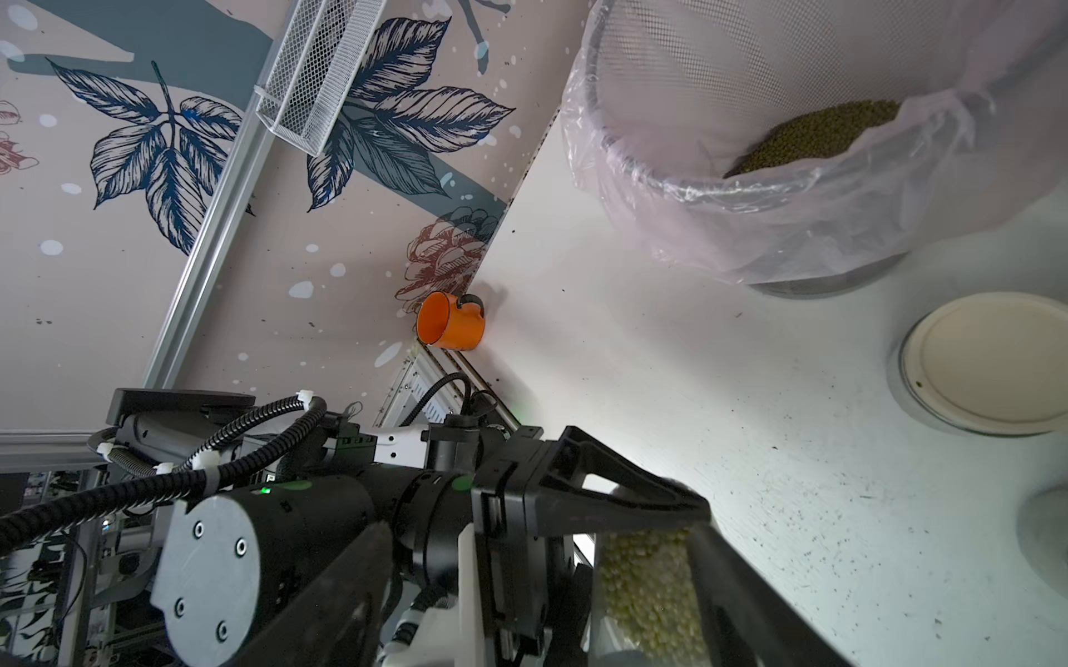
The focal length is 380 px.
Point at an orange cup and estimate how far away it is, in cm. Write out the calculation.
Location: (450, 325)
Opposite edges: (417, 318), (484, 324)
Span in pixels = sqrt((484 - 417)**2 + (324 - 318)**2) = 67 px
Physical span ~ 11.6 cm
Depth = focal length * physical span / span in pixels = 380 * 11.6 / 67 = 65.8 cm
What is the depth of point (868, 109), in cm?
35.1
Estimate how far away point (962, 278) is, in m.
0.319
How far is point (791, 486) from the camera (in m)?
0.364
